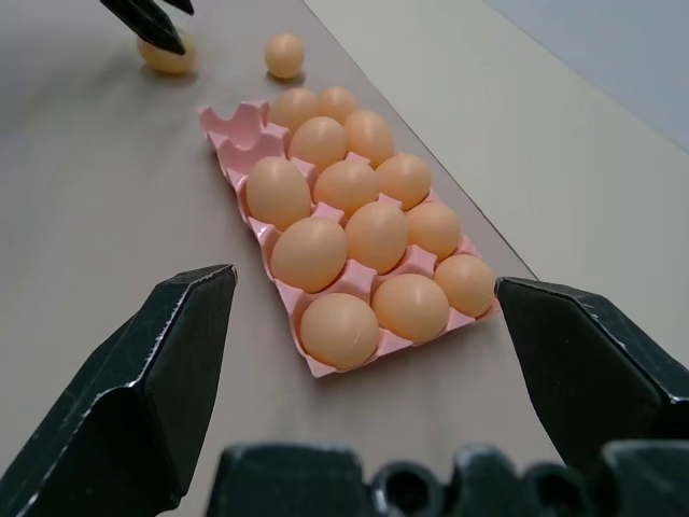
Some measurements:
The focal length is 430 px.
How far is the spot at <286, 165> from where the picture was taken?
Close to 26.7 centimeters.
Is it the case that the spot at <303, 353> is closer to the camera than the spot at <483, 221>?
yes
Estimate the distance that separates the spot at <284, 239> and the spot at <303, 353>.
About 6.5 centimeters.
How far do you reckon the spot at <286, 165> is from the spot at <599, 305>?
Looks like 22.1 centimeters.
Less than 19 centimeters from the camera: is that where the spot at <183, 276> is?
yes
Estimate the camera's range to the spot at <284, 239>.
24.1 centimeters.
